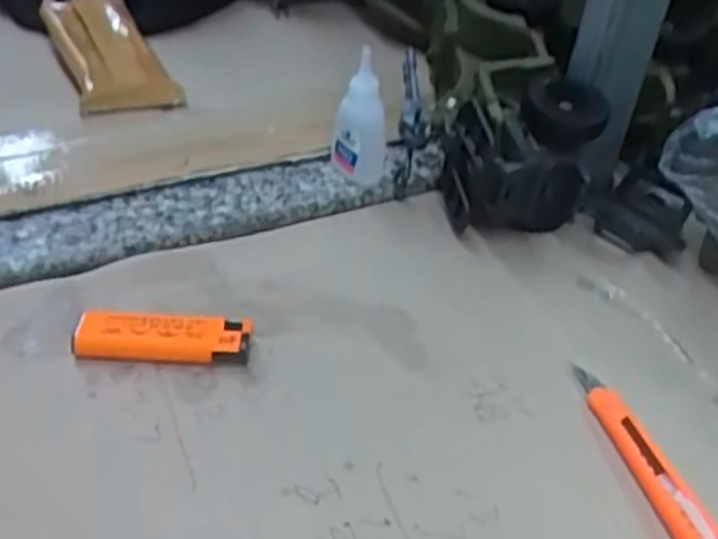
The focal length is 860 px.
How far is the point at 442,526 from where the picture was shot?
0.350 metres

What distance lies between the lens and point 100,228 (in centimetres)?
46.2

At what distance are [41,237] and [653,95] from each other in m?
0.357

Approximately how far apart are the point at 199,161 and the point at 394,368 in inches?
7.17

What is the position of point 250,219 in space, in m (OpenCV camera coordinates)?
(-0.061, -0.028, 0.482)

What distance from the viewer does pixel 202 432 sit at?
37.3 cm

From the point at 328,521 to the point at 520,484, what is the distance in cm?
8.5

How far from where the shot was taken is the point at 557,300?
453mm

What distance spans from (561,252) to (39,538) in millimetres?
306

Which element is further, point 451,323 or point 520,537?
point 451,323

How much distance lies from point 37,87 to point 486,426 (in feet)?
1.245

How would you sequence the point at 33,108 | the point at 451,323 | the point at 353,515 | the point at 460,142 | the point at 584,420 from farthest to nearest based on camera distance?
1. the point at 33,108
2. the point at 460,142
3. the point at 451,323
4. the point at 584,420
5. the point at 353,515

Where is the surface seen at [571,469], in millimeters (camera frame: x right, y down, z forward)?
(91, 85, 375)

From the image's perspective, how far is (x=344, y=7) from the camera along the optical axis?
2.239 ft

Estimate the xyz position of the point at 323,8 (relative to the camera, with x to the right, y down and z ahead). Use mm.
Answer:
(-28, -201, 661)

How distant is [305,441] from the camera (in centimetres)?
37.0

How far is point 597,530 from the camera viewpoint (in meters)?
0.351

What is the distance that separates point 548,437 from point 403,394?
6.6 centimetres

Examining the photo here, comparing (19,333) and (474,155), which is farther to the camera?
(474,155)

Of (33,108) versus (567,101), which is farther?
(33,108)

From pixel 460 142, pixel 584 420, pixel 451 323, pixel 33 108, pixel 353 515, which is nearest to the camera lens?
pixel 353 515

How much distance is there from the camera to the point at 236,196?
1.612ft

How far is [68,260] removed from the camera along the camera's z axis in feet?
1.455
